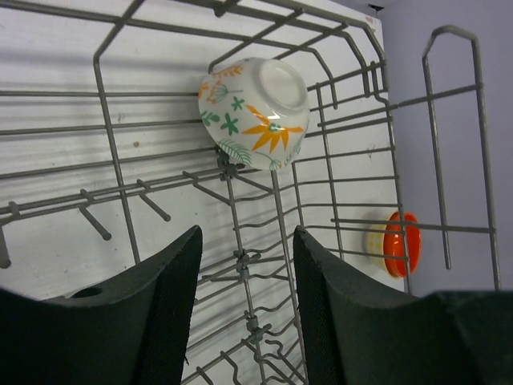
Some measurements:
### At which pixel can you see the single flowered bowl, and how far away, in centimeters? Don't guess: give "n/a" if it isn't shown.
254,111, 26.6 cm

